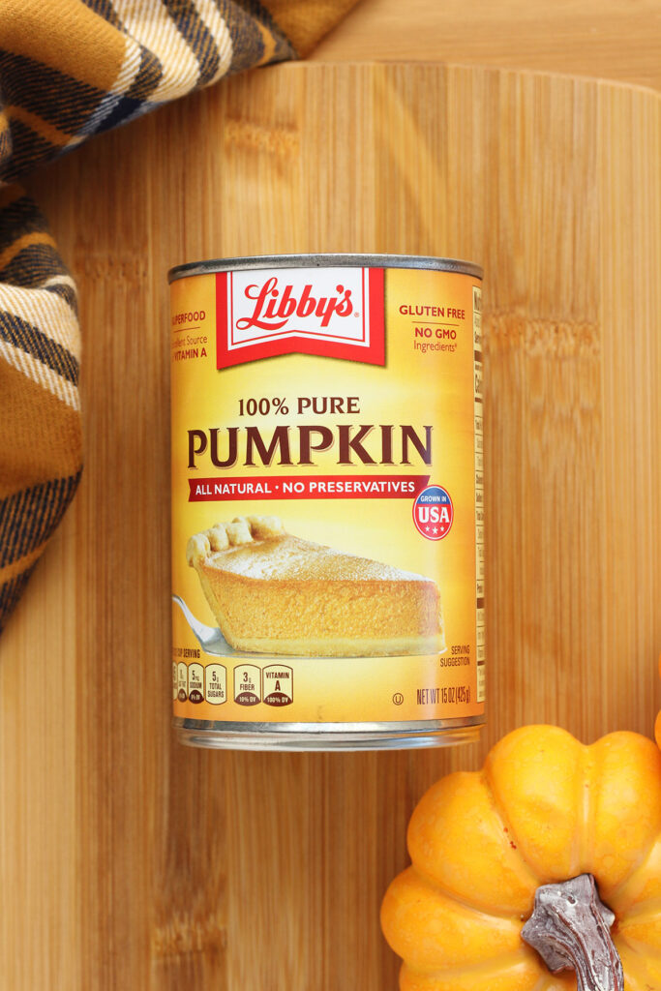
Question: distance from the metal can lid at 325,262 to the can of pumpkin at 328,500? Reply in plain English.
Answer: My estimate is 5.5 centimetres.

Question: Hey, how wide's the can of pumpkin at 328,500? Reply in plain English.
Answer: roughly 7.2 centimetres

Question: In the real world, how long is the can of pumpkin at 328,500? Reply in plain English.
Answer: It comes to about 11.5 centimetres.

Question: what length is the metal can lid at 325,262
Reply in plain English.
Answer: 7.3 centimetres end to end.

